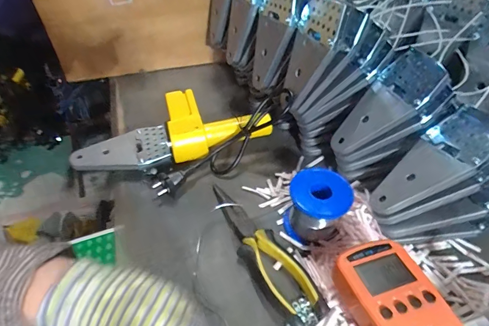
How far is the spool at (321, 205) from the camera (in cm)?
36.3
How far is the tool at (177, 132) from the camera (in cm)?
47.3
